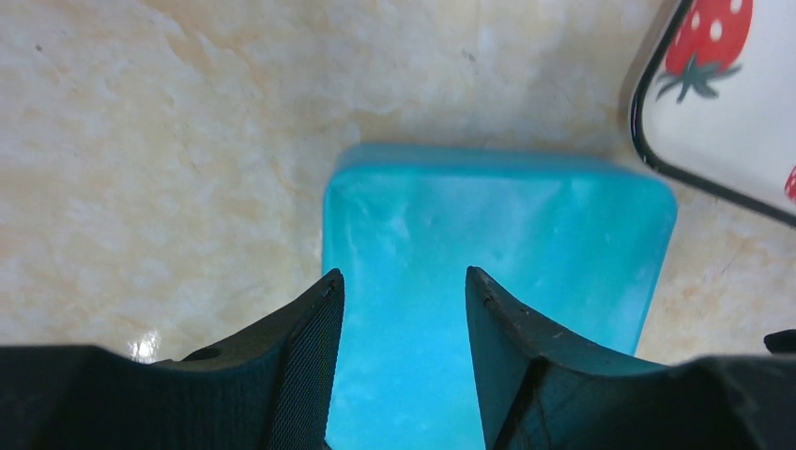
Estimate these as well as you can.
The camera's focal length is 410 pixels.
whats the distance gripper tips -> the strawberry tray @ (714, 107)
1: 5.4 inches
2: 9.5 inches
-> 2
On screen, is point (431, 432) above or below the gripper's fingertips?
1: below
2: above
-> 1
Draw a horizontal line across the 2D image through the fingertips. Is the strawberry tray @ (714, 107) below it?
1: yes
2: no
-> 2
